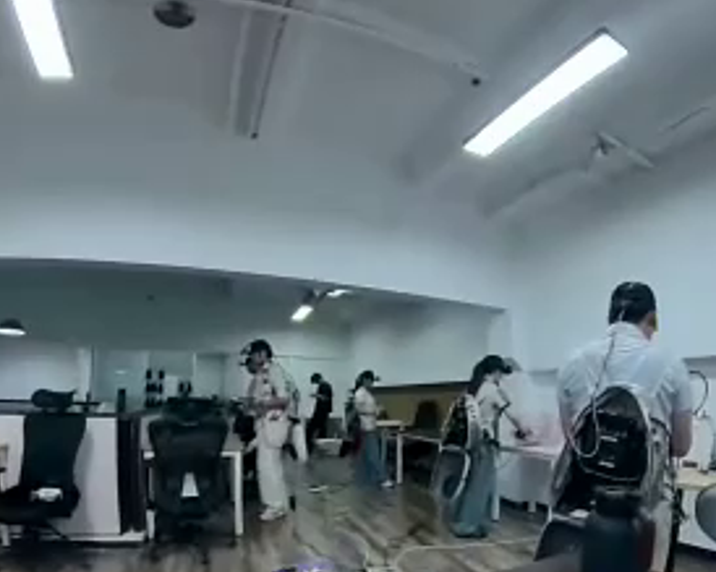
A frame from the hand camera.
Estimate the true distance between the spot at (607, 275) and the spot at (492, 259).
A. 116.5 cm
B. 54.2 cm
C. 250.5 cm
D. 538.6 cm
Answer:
A.
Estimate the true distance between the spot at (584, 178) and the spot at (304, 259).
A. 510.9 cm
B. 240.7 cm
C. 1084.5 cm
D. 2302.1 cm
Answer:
B.
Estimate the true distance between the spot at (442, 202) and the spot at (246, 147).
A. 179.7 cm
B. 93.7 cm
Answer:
A.
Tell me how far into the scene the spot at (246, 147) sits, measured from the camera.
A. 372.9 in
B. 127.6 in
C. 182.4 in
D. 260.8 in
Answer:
B.
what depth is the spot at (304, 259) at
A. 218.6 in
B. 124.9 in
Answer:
B.
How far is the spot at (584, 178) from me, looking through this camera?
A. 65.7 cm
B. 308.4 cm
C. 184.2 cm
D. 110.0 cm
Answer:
B.
